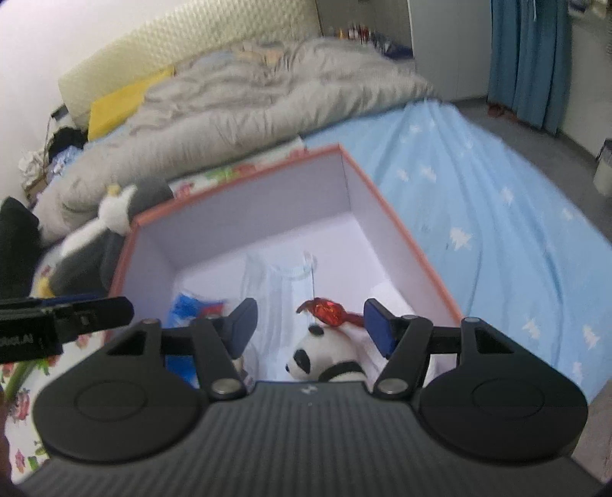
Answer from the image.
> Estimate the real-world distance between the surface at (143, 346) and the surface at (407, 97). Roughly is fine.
Just about 77 centimetres.
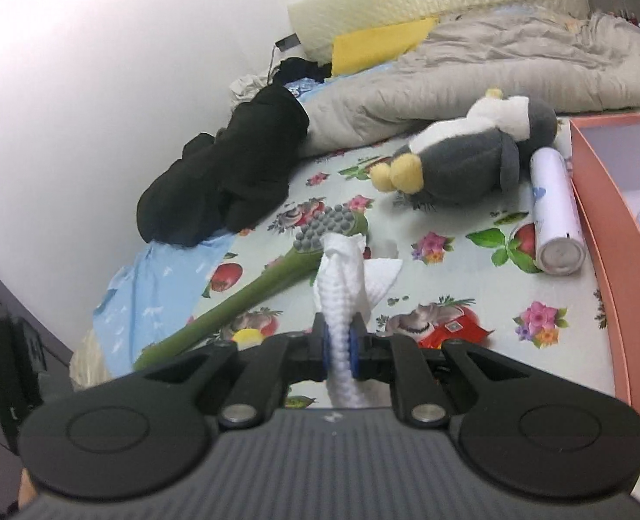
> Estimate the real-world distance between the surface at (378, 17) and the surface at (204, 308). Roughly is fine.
Just about 183 centimetres.
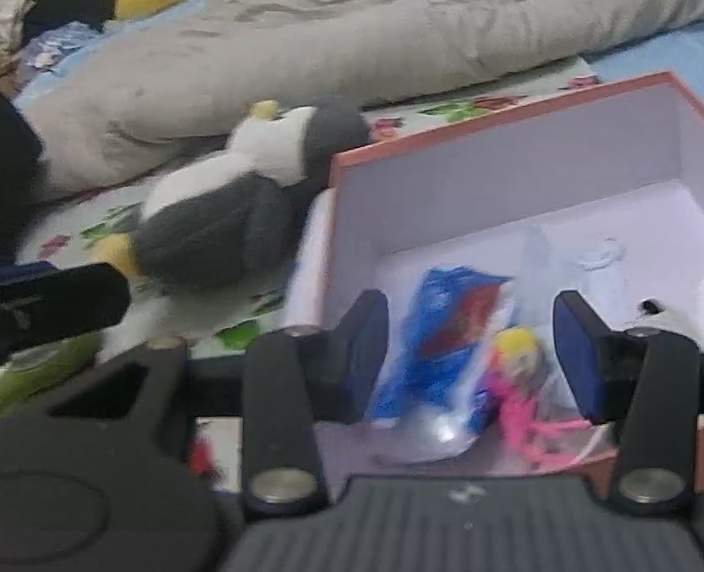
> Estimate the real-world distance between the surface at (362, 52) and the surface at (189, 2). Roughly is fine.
Just about 111 centimetres.
